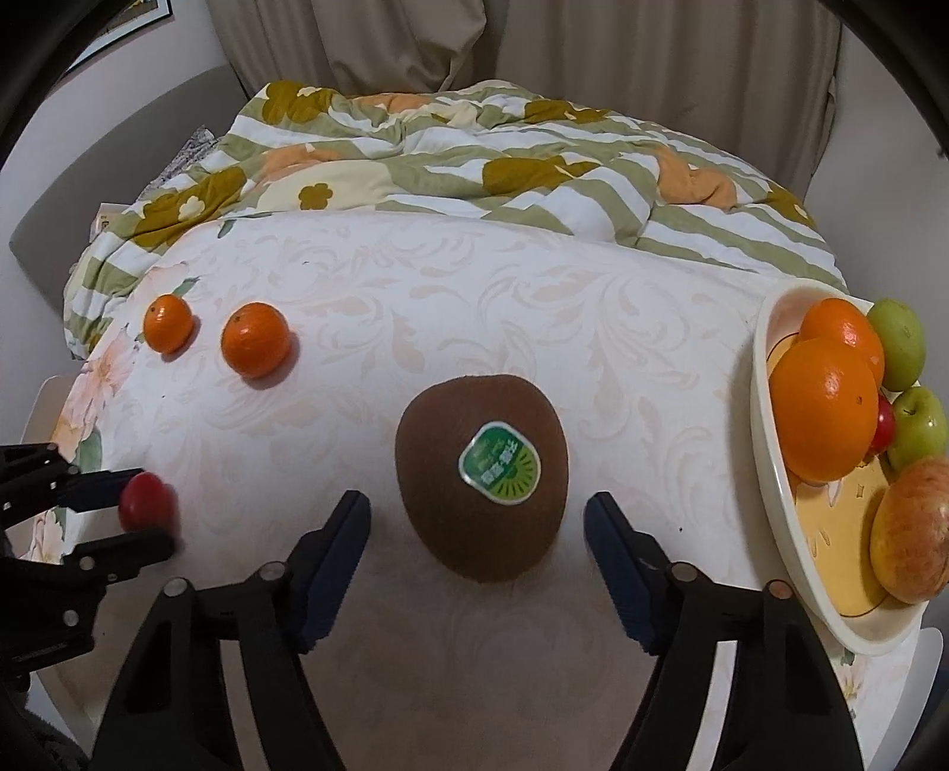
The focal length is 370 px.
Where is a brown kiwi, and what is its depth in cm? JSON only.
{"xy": [482, 475], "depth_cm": 9.0}
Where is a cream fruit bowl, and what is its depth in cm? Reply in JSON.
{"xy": [771, 475], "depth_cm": 9.3}
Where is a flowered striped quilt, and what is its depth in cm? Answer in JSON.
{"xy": [475, 166], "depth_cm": 53.0}
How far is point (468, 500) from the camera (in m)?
0.09
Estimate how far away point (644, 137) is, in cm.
61.7
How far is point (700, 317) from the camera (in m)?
0.16
